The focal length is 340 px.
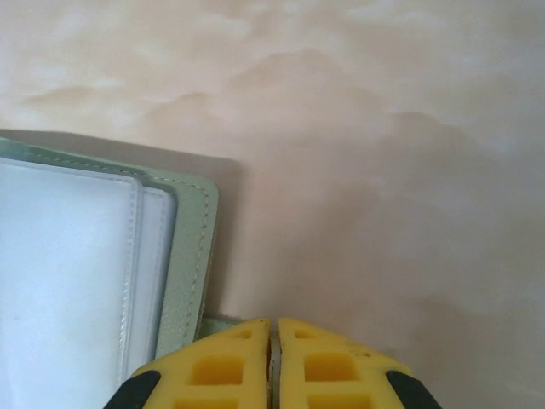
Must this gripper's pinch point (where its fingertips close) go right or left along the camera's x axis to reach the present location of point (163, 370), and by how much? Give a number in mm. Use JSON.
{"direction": "left", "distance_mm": 22}

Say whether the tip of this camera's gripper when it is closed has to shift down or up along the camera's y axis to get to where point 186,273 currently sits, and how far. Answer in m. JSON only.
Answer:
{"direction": "up", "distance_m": 0.017}

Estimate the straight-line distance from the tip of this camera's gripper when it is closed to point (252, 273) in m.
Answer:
0.018

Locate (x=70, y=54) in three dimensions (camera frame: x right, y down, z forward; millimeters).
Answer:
(-61, -46, 100)

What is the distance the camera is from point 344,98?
0.293 feet

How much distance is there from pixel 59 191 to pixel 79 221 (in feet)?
0.033

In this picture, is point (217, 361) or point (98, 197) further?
point (98, 197)

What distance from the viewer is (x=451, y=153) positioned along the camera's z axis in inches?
3.41

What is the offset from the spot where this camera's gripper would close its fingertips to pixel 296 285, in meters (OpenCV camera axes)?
(0.006, -0.014, 0.002)

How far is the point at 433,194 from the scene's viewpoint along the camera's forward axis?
0.088m

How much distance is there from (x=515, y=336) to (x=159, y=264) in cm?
9.7

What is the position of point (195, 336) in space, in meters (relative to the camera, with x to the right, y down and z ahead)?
(-0.022, 0.037, 0.096)

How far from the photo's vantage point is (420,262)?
90mm

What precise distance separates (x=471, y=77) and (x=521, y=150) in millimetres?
22

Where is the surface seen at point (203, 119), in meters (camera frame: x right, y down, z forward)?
(-0.020, -0.025, 0.095)

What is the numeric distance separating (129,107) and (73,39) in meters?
0.027

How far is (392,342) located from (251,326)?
40mm

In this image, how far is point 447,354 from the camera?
0.296 feet

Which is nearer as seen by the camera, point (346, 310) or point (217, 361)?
point (217, 361)

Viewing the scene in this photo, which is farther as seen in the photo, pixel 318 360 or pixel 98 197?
pixel 98 197

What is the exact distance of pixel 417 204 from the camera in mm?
89

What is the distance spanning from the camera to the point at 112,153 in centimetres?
10.0

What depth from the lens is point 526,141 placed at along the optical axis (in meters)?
0.084

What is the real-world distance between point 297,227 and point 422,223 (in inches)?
1.31

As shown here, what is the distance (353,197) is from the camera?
0.091 meters
